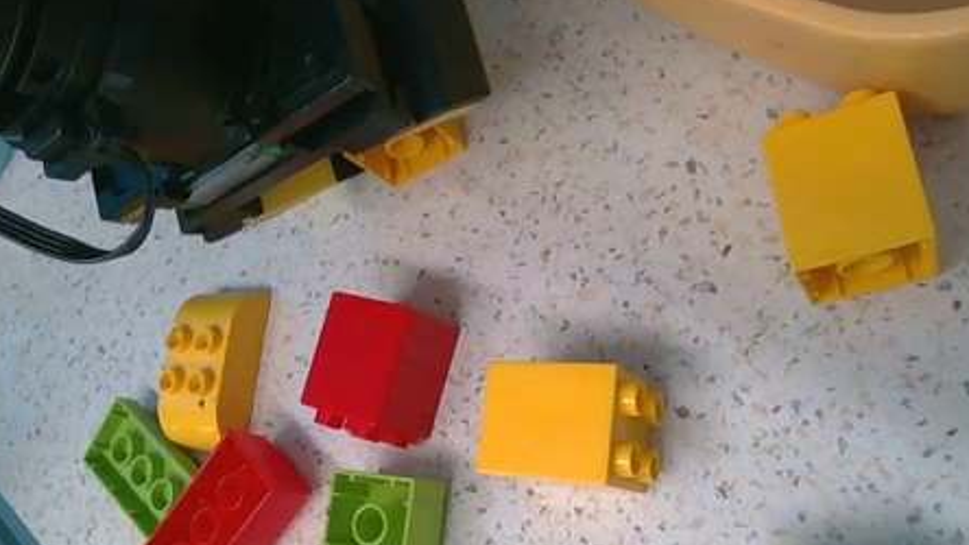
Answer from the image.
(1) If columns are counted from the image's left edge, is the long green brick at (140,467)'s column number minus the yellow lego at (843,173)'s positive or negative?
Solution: negative
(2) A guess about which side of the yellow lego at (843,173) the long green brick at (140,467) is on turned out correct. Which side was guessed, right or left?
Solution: left
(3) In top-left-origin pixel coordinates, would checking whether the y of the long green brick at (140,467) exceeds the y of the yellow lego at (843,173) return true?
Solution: yes
